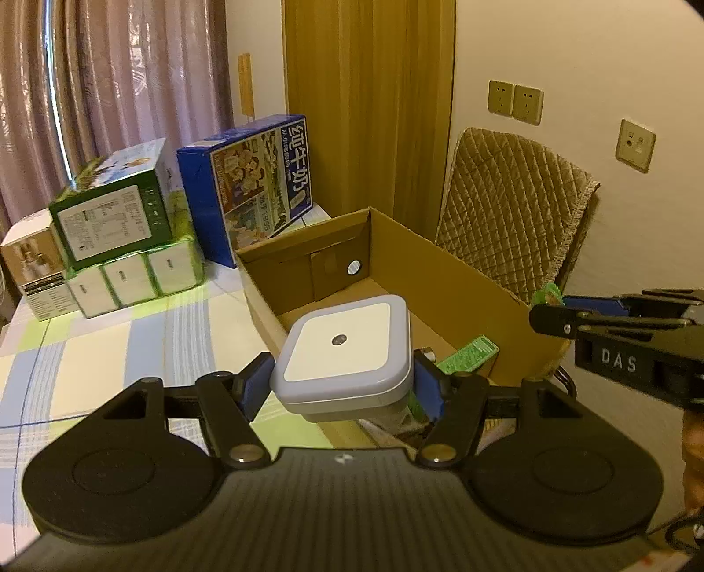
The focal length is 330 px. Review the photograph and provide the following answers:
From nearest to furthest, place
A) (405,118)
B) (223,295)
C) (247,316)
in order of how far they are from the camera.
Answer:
(247,316), (223,295), (405,118)

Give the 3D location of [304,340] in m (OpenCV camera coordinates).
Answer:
(-0.018, 0.028, 0.150)

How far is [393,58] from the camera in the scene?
692 millimetres

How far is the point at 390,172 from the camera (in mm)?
886

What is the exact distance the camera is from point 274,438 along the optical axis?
0.33 meters

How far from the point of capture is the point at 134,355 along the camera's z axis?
1.361ft

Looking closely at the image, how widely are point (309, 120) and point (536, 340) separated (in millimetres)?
652

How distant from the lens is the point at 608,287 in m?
0.58

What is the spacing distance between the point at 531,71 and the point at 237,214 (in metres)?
0.74

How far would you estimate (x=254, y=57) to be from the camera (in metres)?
0.78

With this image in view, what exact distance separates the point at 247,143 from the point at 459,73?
666 millimetres

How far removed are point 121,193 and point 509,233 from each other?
82.1cm

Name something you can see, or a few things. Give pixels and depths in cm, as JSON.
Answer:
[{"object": "quilted chair", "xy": [515, 220], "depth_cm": 71.9}, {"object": "pastel checked cloth", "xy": [110, 352], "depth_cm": 41.5}, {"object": "open cardboard box", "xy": [440, 282], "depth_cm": 40.8}, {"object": "blue milk carton", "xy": [255, 181], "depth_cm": 57.1}, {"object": "green flat packet", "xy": [471, 354], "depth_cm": 34.3}, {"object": "white square night light", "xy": [341, 352], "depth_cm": 13.6}]

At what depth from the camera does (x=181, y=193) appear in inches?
25.31

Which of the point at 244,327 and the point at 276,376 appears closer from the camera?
the point at 276,376

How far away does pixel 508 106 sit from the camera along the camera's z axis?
0.68 m

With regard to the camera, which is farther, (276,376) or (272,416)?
(272,416)

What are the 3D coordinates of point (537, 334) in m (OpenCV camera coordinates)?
(0.201, 0.057, 0.296)
